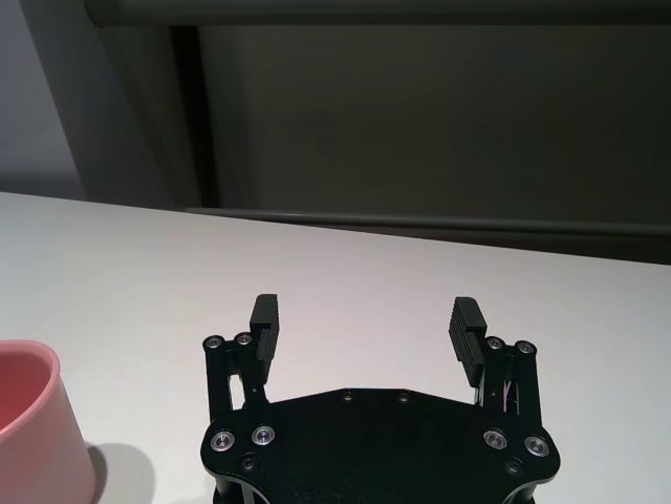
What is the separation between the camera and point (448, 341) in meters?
0.319

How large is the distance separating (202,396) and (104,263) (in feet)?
0.739

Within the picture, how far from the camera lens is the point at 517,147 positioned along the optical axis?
86.7 cm

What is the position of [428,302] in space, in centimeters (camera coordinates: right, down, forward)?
(7.9, 4.0, 36.0)

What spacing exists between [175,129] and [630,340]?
2.883ft

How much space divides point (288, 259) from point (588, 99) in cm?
73.2

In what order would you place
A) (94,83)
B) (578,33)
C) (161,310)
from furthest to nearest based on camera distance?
(578,33) > (94,83) > (161,310)

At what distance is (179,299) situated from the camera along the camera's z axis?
0.366m

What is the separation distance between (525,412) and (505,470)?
2.9 cm

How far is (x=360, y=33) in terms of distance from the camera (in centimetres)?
78.3

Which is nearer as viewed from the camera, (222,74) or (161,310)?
(161,310)

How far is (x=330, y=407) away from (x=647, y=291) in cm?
38.5

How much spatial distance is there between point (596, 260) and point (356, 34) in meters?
0.609

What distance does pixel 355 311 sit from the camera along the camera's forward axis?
35.2 cm

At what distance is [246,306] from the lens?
1.176ft

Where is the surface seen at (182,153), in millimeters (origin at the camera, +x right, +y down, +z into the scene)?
(-351, -232, 931)

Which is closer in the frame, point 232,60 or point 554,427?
point 554,427

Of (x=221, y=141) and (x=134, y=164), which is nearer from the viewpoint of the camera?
(x=134, y=164)

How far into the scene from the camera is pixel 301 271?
40.5 cm

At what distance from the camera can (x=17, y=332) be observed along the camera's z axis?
32.9 centimetres

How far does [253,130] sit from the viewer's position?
0.908 metres

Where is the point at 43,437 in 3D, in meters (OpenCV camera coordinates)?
(-0.123, 0.076, 0.171)

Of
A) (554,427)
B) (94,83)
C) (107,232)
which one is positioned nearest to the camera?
(554,427)
